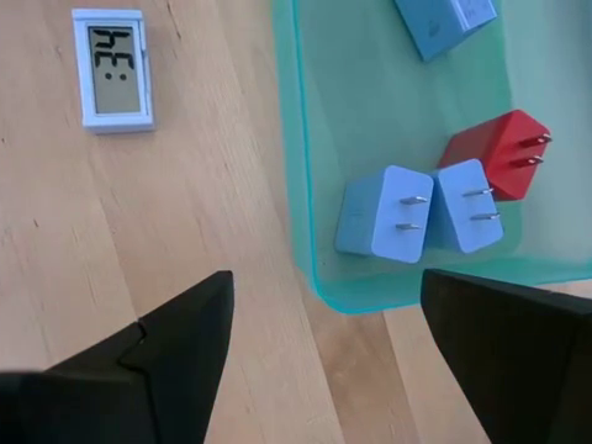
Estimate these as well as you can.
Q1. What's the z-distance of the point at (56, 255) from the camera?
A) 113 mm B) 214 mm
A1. B

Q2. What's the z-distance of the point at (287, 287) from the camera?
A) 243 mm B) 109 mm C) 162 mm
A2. A

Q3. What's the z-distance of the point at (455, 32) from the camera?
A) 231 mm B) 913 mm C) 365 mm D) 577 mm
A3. A

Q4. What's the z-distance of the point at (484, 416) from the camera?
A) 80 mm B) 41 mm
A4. A

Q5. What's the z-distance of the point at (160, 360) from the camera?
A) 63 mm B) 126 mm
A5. A

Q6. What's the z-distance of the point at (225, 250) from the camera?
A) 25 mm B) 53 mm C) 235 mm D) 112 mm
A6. C

